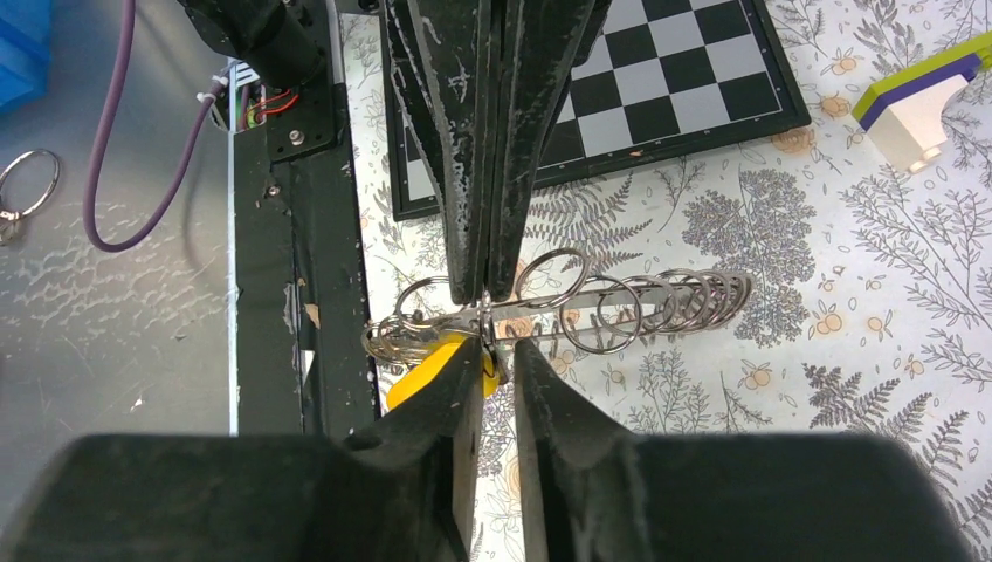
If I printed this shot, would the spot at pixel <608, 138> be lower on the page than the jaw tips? No.
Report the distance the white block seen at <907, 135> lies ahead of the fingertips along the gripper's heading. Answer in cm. About 20.5 centimetres.
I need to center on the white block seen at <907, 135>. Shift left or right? Right.
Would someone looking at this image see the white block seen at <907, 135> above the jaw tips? Yes.
